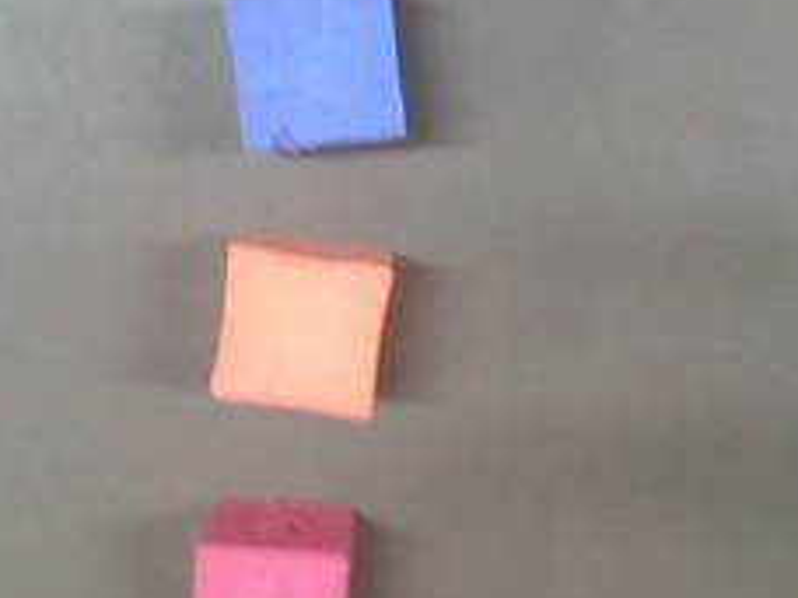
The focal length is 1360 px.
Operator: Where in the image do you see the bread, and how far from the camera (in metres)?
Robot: I don't see the bread anywhere in the frame.
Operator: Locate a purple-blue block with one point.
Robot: (316,64)
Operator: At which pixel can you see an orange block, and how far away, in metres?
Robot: (306,330), 0.54 m
